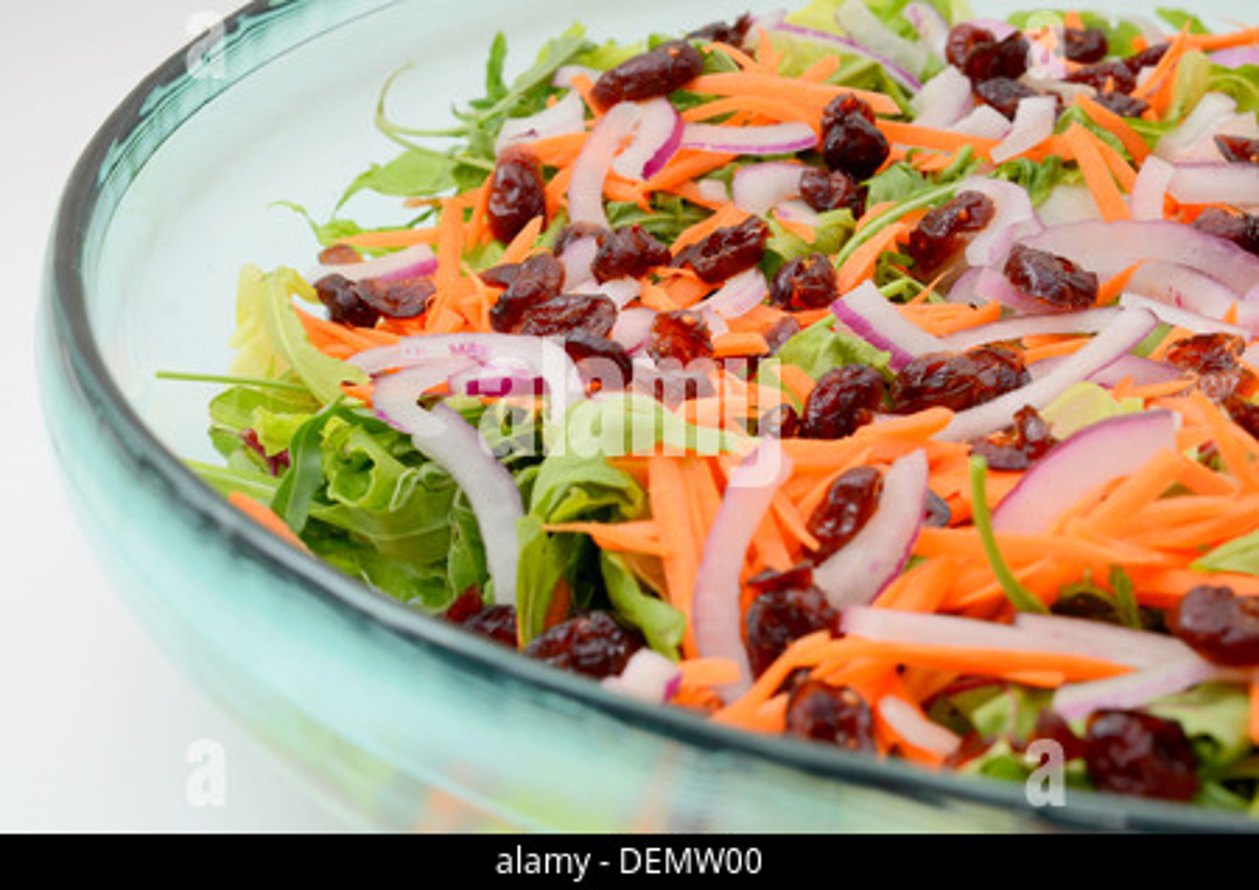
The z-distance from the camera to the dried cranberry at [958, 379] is 0.322 m.
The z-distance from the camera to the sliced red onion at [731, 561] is 0.292 m.
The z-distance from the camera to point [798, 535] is 0.294 m.
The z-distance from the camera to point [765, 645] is 0.283 m.
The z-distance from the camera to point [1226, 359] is 0.327 m.
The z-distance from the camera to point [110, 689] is 0.343 m.
